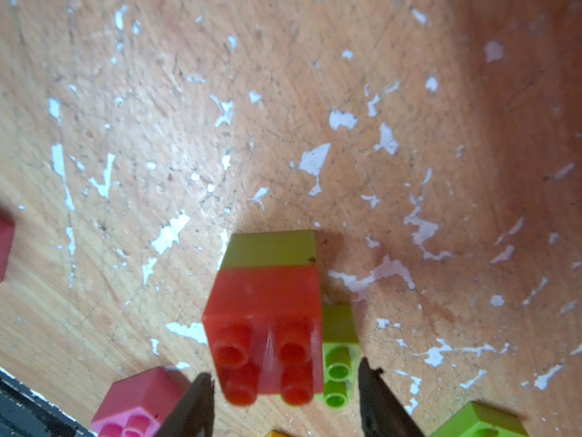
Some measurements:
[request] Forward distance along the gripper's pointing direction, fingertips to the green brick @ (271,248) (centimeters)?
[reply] 2.3 centimeters
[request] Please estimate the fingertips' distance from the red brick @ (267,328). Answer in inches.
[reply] 1.2 inches
